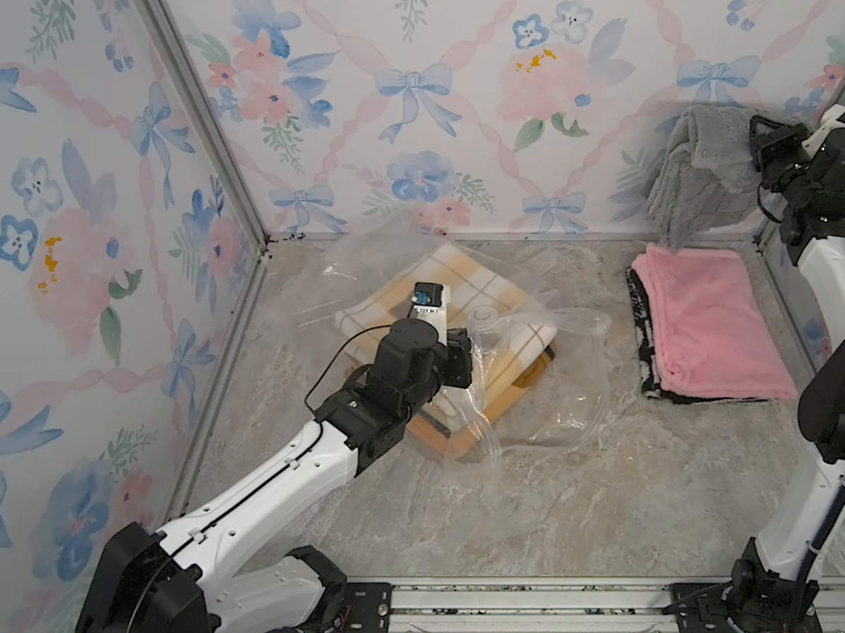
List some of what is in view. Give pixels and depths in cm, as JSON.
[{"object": "black white patterned blanket", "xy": [639, 297], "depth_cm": 108.5}]
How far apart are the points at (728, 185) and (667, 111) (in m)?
0.24
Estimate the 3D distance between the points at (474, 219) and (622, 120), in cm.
39.3
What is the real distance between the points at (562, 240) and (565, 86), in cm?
36.7
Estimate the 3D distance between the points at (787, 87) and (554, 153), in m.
0.45
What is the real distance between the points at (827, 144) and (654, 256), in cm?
45.8
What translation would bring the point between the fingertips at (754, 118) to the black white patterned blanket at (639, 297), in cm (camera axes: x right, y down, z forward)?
-11.4, 28.9, 23.9
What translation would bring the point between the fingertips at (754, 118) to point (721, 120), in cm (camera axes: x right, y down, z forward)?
-5.8, 0.6, -1.1
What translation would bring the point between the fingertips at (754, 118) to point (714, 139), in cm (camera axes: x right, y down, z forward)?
-6.8, 3.6, -0.9
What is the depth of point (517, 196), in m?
1.19
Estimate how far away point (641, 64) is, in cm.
96.1
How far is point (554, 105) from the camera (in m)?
1.02
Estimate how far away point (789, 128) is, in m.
0.76
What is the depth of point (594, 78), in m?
0.98
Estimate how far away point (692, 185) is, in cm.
95.8
